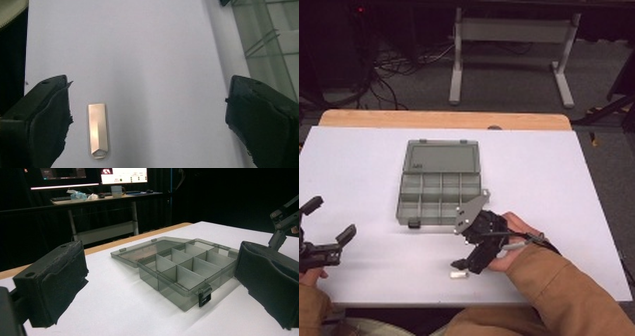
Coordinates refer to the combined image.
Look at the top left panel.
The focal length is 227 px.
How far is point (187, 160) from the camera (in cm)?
15.8
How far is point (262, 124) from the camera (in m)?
0.07
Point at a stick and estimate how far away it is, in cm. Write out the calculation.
Pixel: (98, 131)
Edge pixels: (96, 103), (100, 158)
Size in the image = √((100 − 96)² + (158 − 103)²) = 55 px
Real size ≈ 3.9 cm
Distance = focal length × real size / size in the image = 227 × 3.9 / 55 = 16.1 cm
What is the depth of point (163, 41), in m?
0.18
